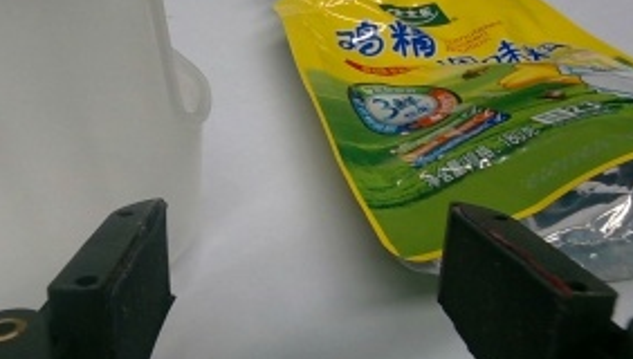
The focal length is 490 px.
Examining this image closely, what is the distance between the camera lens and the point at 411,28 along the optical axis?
0.781ft

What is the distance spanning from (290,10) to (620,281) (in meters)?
0.163

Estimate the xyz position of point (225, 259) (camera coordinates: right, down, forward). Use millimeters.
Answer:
(-28, 24, 143)

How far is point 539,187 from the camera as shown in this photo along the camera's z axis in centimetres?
12.9

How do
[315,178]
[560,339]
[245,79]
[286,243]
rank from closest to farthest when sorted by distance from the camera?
[560,339] < [286,243] < [315,178] < [245,79]

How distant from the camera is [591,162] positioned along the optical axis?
0.130m

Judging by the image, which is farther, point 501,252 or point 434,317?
point 434,317

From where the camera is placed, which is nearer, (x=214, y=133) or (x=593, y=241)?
(x=593, y=241)

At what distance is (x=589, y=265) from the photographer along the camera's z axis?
0.509 feet

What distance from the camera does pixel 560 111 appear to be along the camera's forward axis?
0.489 ft

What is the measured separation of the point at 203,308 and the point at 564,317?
0.092 metres

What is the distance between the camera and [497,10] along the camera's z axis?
0.260m

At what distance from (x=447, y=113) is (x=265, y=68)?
0.084 metres

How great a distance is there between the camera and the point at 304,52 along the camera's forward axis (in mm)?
197

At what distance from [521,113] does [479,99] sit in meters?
0.026

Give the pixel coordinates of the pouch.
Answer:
(501, 108)

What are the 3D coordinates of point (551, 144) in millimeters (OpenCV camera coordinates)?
(61, -9, 137)

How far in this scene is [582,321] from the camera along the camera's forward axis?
0.222ft
